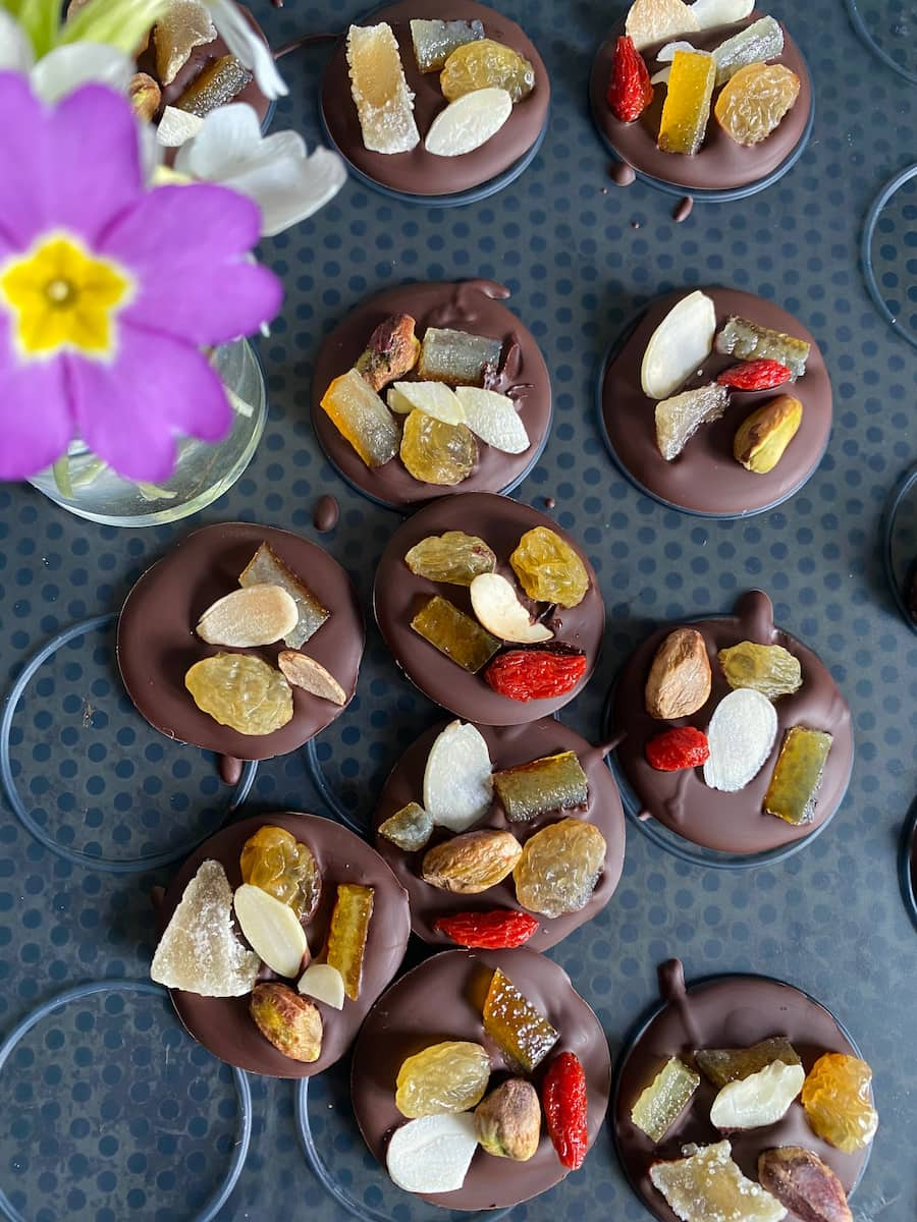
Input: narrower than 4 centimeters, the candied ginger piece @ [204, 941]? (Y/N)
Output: Y.
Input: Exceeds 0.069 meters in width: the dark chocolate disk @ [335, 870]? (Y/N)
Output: N.
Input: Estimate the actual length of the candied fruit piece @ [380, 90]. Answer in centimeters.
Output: 2.7
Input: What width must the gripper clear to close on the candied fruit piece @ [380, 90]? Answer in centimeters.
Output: 1.1
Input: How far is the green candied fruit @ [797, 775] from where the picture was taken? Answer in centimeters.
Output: 31.8
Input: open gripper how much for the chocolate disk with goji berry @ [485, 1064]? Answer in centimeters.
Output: 5.0
